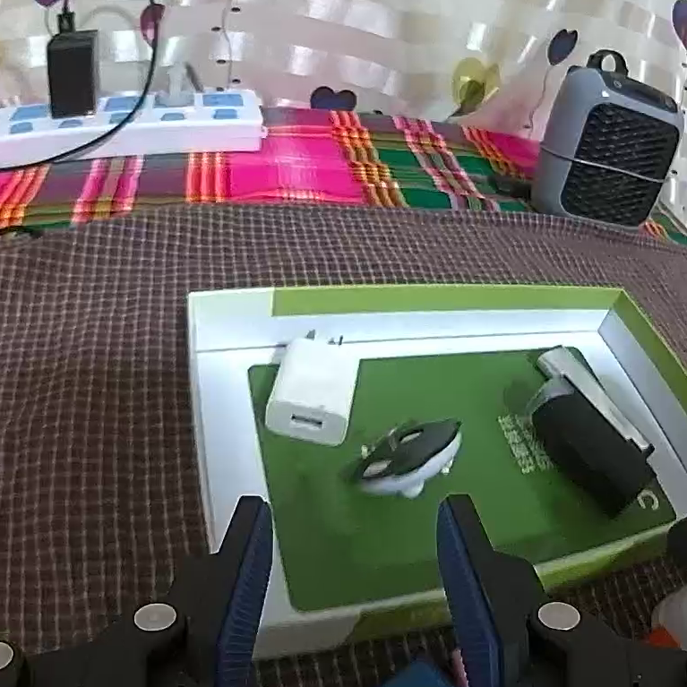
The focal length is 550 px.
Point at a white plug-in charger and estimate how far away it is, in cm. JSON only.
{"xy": [309, 404], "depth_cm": 21.4}
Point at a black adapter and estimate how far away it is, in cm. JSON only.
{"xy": [71, 48], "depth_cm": 32.1}
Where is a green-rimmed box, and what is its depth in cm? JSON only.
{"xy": [443, 352], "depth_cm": 27.7}
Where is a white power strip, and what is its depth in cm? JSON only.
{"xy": [219, 121], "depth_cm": 38.5}
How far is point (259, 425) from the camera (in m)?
0.227
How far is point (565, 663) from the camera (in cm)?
6.6
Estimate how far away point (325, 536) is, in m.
0.197
